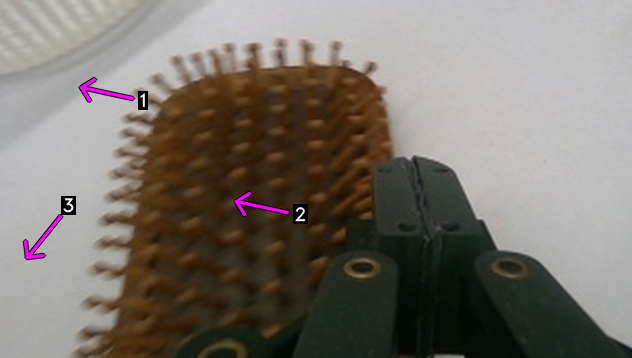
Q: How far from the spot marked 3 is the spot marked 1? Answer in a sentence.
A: It comes to 7.6 centimetres.
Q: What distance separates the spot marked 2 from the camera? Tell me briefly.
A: Approximately 13.0 centimetres.
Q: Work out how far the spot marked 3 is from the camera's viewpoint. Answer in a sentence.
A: It's about 16.4 centimetres away.
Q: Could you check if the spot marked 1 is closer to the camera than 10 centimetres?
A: nope
